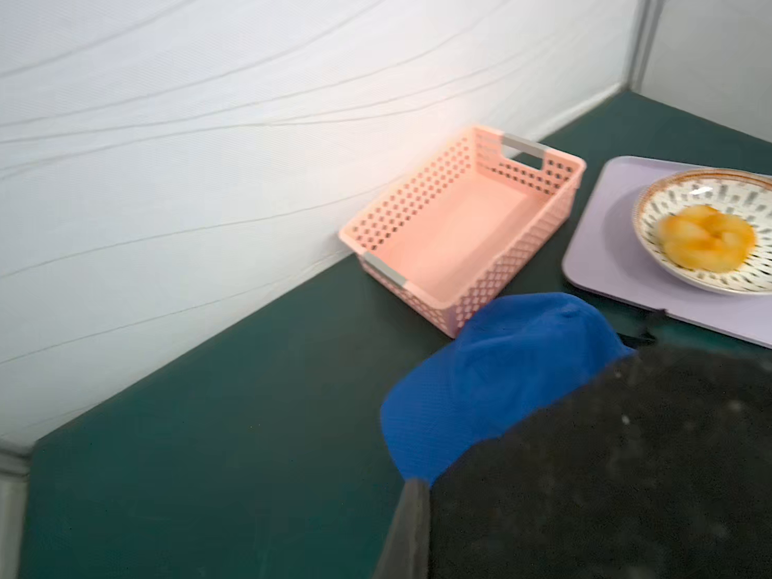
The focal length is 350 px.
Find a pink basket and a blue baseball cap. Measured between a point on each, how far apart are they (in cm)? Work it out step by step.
Pink basket: at (446, 235), depth: about 54.0 cm
Blue baseball cap: at (533, 345), depth: about 32.0 cm
Gap across the image: about 15.1 cm
Depth gap = 54.0 - 32.0 = 22.0 cm
Distance = sqrt(gap across the image^2 + depth gap^2) = sqrt(15.1^2 + 22.0^2) = 26.7 cm
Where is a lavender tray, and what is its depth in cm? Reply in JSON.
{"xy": [759, 315], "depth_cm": 38.9}
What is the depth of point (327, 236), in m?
0.545
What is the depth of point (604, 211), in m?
0.514
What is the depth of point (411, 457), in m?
0.344
